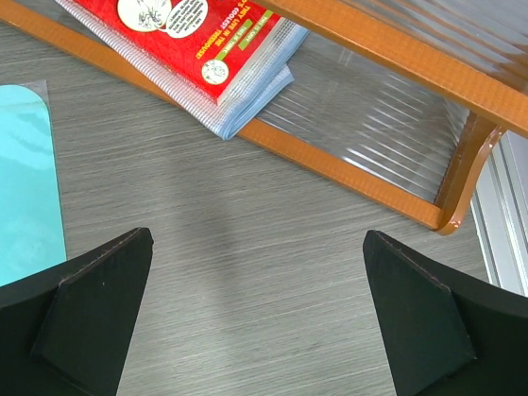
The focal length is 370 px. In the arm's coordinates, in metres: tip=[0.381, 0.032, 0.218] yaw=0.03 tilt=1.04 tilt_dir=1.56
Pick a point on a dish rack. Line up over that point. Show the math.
Dish rack: at (396, 154)
Going straight down, the gripper lands at: (243, 246)
Error right in the image ≈ 0.152 m
Error up in the image ≈ 0.091 m
Image right, in the arm's axes = (cos(yaw), sin(yaw)) = (cos(0.03), sin(0.03)) = (1.000, 0.030)
Image up, in the arm's axes = (-sin(yaw), cos(yaw)) = (-0.030, 1.000)
Move = error right · image right + error up · image up = 0.152 · (1.000, 0.030) + 0.091 · (-0.030, 1.000) = (0.149, 0.096) m
New position = tip + move = (0.381, 0.032) + (0.149, 0.096) = (0.530, 0.128) m
Distance to move = √(0.149² + 0.096²) = 0.177 m
Lined up before the move (within 0.02 m)? 0.177 ≥ 0.02, so no
